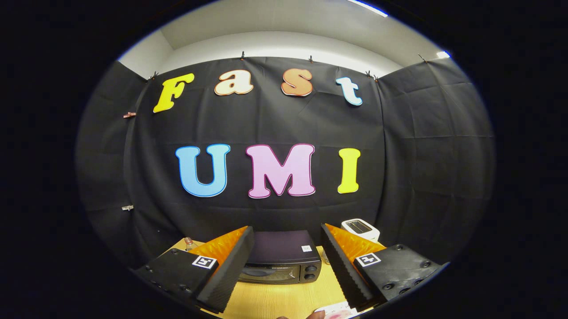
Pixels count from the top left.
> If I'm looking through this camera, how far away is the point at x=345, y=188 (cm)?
78.0 cm or so.
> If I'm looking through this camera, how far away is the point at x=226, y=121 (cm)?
66.0 cm or so.
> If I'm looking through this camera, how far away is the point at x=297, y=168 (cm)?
72.5 cm or so.
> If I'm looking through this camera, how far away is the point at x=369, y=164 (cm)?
82.4 cm or so.
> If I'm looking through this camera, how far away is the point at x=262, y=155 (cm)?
69.3 cm or so.
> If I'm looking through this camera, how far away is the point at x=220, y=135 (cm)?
65.9 cm or so.
